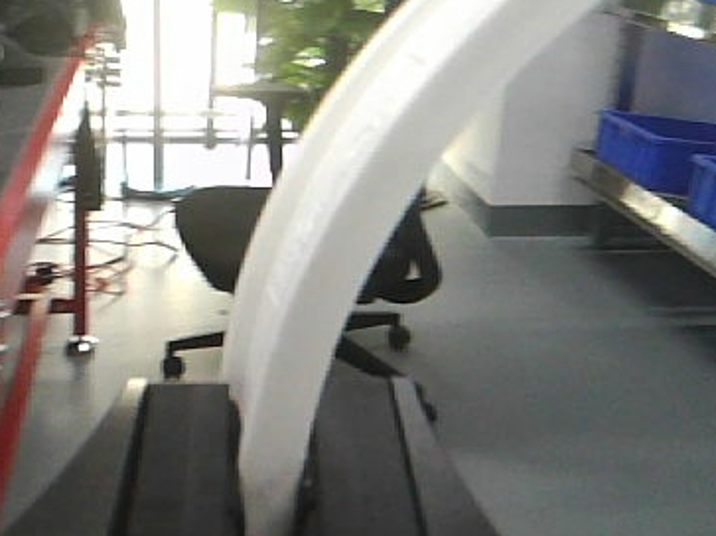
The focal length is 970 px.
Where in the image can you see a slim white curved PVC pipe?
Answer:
x=430, y=56
